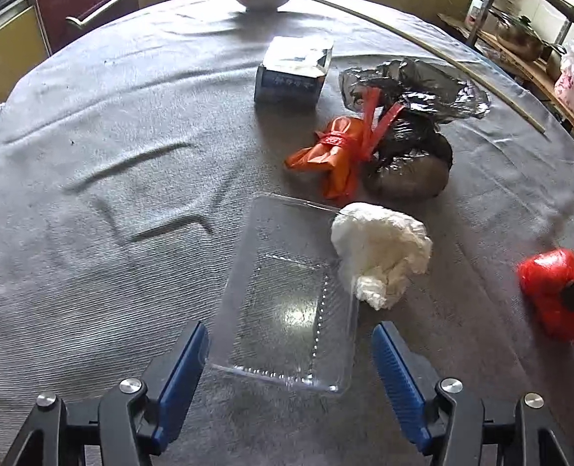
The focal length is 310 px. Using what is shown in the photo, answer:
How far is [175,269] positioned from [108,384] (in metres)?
0.075

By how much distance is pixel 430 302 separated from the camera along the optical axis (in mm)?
164

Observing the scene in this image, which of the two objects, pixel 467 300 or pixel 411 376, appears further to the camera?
pixel 467 300

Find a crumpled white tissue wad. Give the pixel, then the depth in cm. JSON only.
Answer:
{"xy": [381, 254], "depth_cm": 14.6}

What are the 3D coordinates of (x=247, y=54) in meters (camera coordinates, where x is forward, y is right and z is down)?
(0.300, -0.044, -0.202)

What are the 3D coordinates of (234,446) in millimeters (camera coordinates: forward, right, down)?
(116, -25, 100)

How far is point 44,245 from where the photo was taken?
0.523 feet

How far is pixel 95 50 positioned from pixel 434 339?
0.515 m

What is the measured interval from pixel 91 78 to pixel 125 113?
0.119m

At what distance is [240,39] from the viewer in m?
0.324

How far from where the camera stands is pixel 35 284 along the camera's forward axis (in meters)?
0.144

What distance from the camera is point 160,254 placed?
166mm

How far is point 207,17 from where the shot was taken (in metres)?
0.377

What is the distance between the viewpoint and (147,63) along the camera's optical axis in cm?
28.7

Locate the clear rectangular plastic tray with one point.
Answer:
(283,298)

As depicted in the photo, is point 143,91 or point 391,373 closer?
point 391,373

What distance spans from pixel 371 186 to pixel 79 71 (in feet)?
1.242

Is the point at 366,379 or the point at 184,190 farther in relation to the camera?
the point at 184,190

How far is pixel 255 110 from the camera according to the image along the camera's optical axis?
0.242 metres
